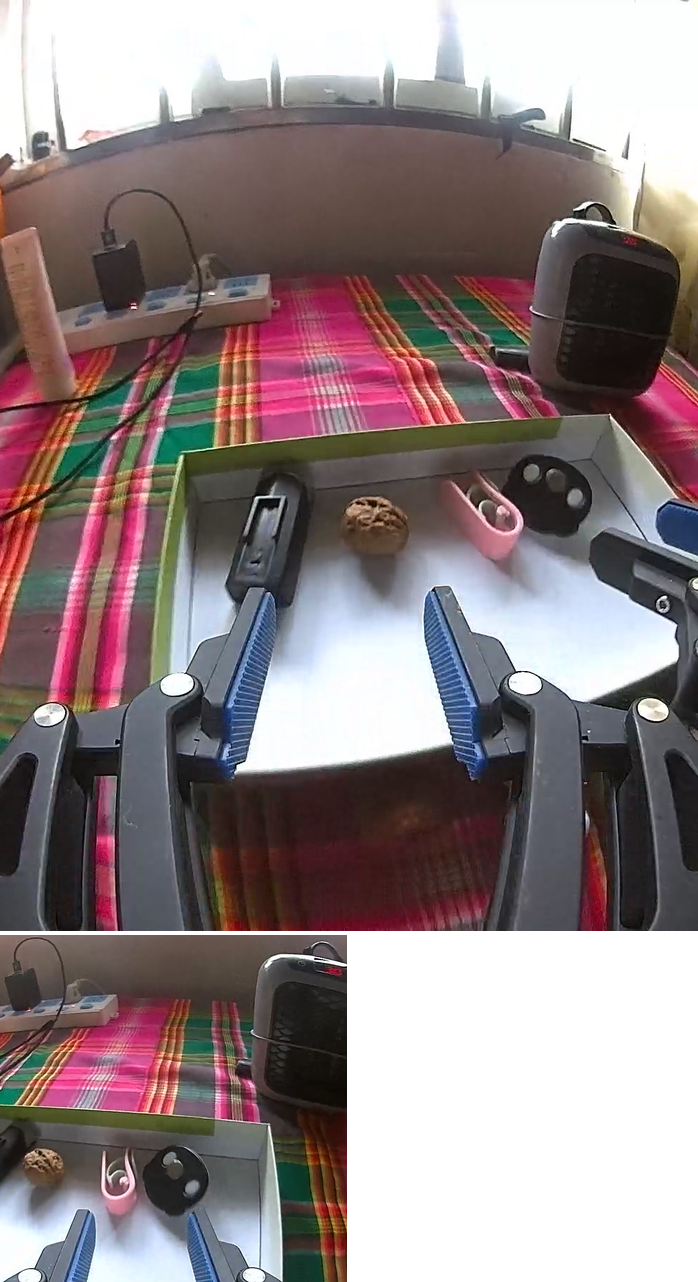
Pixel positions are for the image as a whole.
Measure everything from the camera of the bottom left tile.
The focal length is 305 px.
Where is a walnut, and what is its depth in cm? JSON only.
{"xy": [42, 1160], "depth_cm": 20.1}
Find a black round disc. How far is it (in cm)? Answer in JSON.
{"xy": [176, 1180], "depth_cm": 18.2}
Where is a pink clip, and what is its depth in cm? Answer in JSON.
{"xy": [118, 1180], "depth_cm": 19.6}
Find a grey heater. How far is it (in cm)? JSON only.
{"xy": [320, 1033], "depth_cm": 19.3}
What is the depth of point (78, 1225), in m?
0.10
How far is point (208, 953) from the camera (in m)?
0.45
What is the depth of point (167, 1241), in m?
0.17
